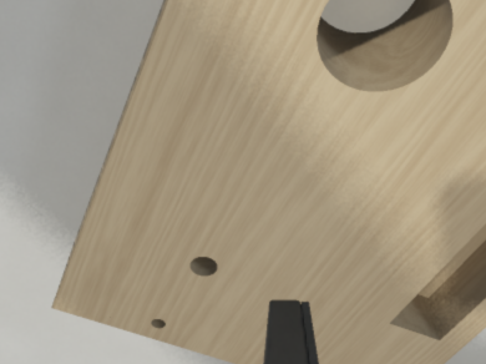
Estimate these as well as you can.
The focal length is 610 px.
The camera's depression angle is 52 degrees.
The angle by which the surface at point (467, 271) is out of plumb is 0 degrees.
